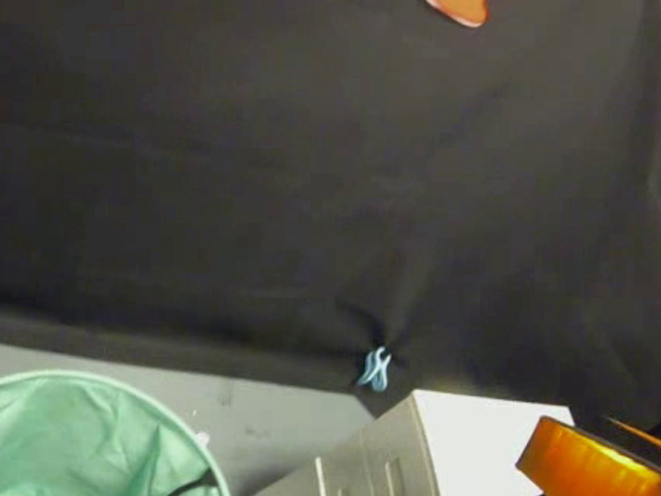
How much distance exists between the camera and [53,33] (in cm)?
46.7

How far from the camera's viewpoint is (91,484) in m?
0.618

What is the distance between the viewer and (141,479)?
1.893ft

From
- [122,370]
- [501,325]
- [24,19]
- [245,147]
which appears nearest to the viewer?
[24,19]

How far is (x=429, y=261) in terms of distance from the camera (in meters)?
1.054

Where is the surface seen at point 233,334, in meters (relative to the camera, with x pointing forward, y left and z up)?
(1.077, 0.214, -0.217)

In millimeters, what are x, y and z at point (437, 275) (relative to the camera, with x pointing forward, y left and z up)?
(1099, -242, -58)

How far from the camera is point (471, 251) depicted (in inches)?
42.18

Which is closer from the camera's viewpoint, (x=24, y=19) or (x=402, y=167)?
(x=24, y=19)

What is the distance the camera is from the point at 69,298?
82.5 cm

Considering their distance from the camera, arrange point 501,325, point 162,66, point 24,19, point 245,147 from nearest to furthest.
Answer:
point 24,19, point 162,66, point 245,147, point 501,325

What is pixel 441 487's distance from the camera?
0.553 m

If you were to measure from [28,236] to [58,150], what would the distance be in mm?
197

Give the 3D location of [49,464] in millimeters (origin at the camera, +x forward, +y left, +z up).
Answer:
(606, 408, -382)

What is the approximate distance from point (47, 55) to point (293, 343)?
2.937ft

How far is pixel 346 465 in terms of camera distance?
0.703m

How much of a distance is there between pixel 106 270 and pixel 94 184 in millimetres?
217

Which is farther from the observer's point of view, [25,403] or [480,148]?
[480,148]

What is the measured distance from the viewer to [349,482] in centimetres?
68.0

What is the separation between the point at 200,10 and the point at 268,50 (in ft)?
0.354

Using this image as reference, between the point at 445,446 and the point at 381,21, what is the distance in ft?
2.032

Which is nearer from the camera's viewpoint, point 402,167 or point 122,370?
point 402,167

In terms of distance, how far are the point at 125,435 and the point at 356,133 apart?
0.599m
